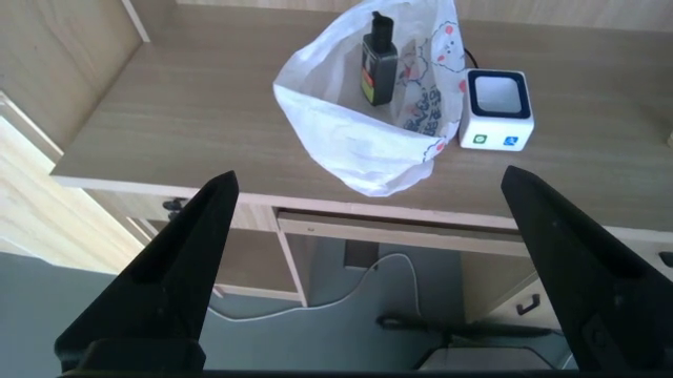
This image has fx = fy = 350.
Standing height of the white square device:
6.7 cm
